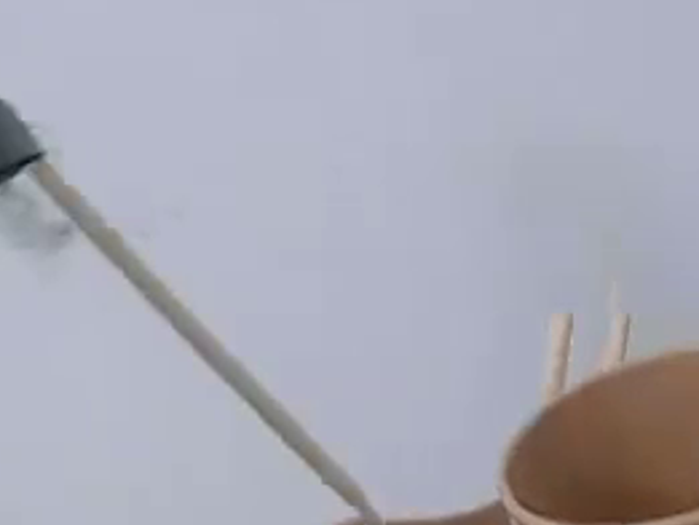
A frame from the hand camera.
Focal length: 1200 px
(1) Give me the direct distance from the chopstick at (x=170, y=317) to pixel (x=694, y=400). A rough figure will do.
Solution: 33 centimeters.
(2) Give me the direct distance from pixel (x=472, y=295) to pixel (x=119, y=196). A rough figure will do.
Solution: 16 centimeters.
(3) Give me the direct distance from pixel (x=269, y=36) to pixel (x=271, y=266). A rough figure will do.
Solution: 10 centimeters.
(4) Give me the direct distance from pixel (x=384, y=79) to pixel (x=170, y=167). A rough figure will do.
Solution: 11 centimeters.
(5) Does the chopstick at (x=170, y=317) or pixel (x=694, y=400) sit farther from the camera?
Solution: The chopstick at (x=170, y=317).
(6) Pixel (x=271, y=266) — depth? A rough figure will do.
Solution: 53 centimeters.
